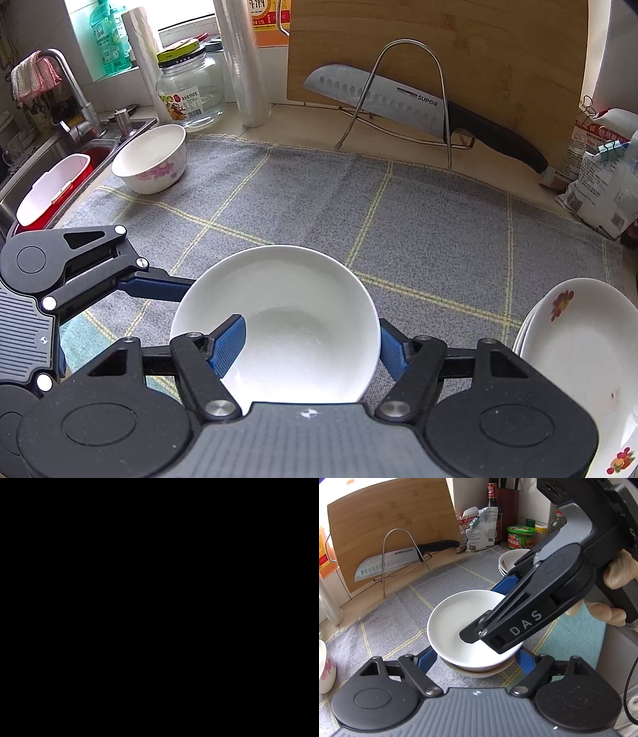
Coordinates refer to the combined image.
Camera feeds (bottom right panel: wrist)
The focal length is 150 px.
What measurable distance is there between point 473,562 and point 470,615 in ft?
0.851

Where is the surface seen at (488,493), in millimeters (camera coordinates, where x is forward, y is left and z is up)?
(429, -40, 443)

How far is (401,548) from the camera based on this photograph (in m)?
0.304

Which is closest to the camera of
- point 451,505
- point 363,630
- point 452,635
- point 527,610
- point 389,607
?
point 527,610

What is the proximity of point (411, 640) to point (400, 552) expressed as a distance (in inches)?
8.44

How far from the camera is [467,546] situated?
0.462 meters

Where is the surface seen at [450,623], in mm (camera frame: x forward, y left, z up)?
(187, 35, -14)

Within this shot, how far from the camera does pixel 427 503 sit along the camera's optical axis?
1.020ft

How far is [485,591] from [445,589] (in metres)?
0.155

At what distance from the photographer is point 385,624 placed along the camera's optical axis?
258mm

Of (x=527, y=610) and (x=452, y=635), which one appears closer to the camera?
(x=527, y=610)

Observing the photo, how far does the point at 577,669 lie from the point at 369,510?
0.449 meters

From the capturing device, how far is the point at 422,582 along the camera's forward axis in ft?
1.157

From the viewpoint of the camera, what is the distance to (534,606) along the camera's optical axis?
65mm

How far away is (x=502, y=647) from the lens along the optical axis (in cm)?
8.3

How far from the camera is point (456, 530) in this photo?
0.395 metres

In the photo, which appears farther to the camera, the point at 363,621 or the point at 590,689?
the point at 363,621
